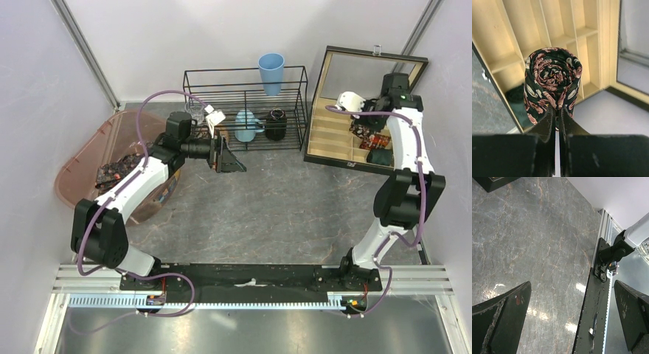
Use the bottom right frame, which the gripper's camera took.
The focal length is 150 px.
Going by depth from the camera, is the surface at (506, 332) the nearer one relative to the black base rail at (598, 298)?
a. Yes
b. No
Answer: a
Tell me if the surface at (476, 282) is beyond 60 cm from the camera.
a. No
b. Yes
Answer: a
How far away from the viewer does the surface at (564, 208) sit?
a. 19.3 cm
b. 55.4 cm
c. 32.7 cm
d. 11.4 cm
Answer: b
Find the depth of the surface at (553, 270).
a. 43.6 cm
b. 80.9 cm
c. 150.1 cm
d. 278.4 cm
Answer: a
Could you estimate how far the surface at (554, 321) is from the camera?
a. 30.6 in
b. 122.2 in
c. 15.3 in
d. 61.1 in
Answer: c
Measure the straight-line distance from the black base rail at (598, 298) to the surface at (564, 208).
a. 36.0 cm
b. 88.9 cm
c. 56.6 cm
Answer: a
